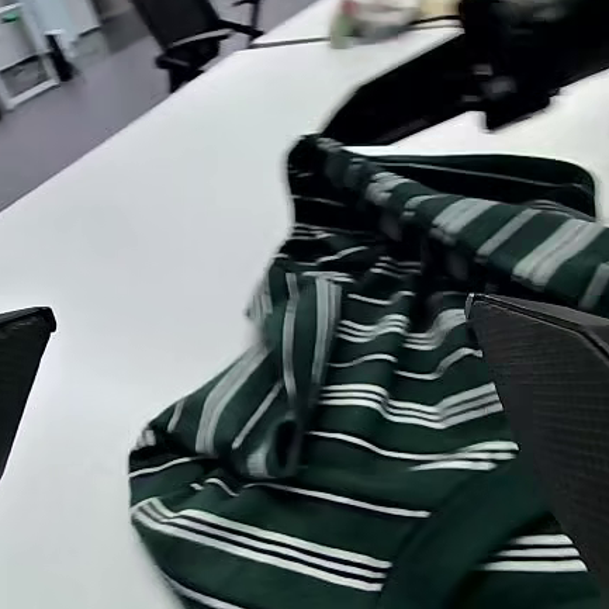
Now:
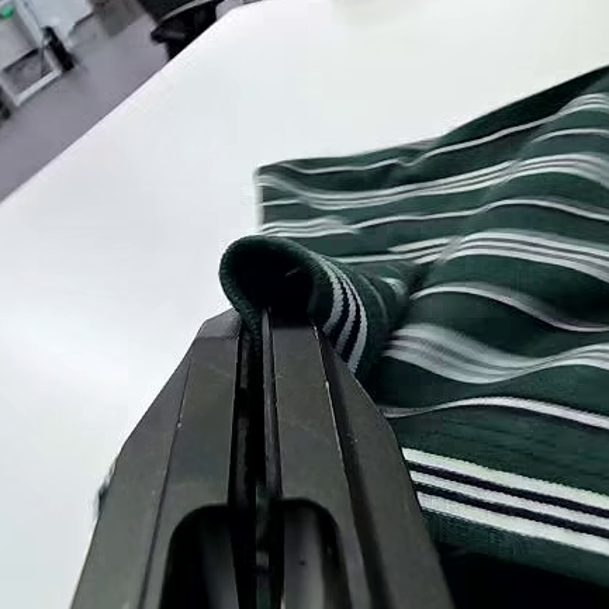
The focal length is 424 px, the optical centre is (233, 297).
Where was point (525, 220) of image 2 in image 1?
moved
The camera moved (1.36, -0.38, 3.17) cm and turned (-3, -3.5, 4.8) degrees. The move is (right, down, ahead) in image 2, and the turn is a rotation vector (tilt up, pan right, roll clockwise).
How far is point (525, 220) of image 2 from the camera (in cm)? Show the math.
In image 1: it moved, so can't triangulate
Estimated depth ≈ 13.9 cm
